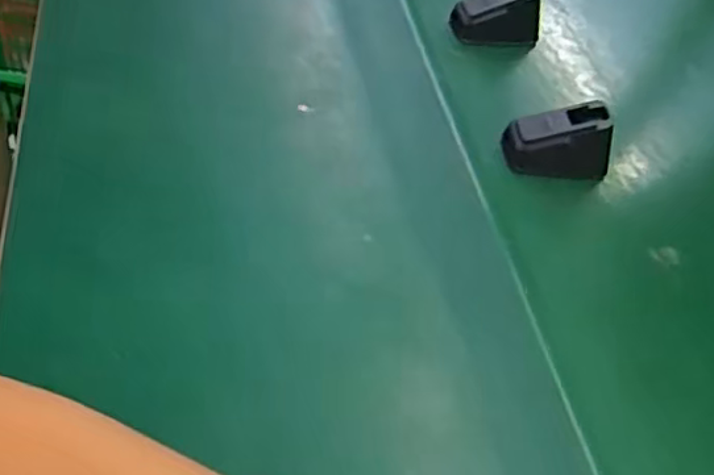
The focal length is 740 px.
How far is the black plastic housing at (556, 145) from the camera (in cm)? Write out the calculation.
Edge pixels: (500, 139), (612, 139)
Actual span: about 7.5 cm
Span in the image = 612 - 500 = 112 px
Distance from the camera = focal length * actual span / span in the image = 740 * 7.5 / 112 = 49.6 cm
